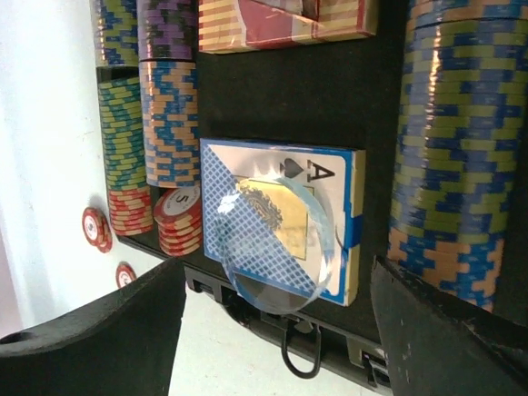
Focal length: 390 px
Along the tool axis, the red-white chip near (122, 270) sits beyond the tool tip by 135 millimeters.
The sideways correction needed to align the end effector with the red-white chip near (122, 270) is 164 millimeters left.
